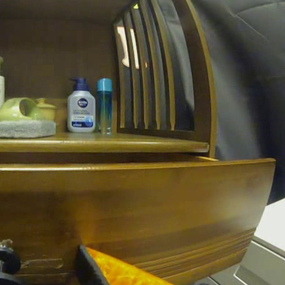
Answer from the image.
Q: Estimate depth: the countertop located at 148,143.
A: Approximately 294 mm.
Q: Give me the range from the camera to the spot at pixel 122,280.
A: Approximately 103 mm.
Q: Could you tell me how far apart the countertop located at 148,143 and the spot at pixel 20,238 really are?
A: Approximately 204 mm.
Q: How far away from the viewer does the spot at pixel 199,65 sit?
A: Approximately 334 mm.
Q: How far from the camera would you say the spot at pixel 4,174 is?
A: Approximately 111 mm.
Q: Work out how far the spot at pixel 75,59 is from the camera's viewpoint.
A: Approximately 580 mm.
